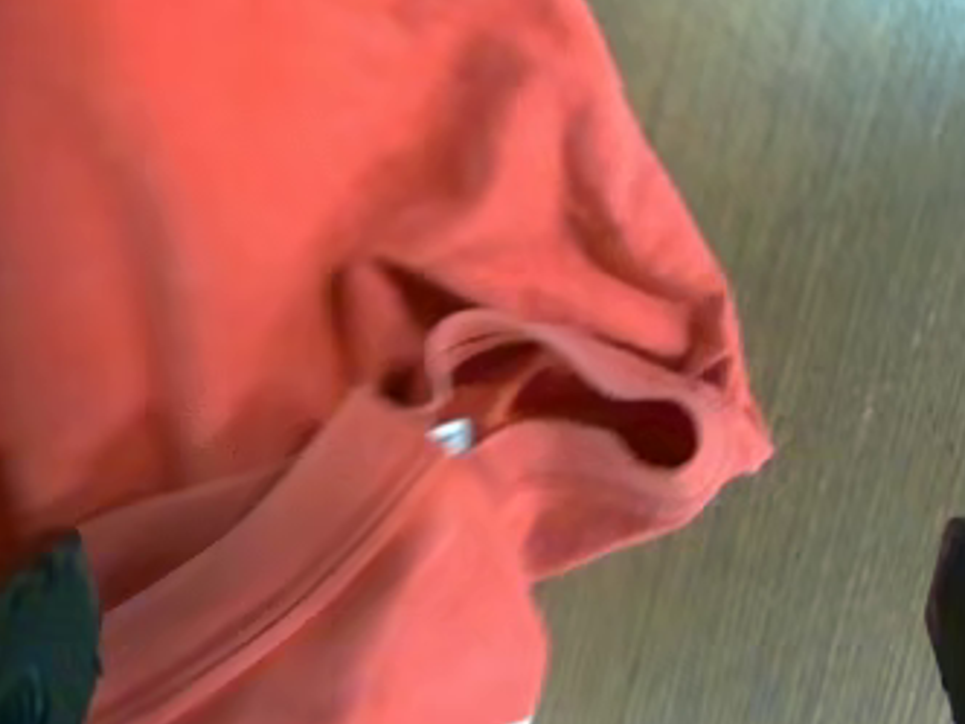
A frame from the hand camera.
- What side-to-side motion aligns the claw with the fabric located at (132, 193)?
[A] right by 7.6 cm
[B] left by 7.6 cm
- B
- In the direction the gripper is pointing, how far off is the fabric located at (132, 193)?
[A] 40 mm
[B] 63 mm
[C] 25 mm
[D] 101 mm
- D
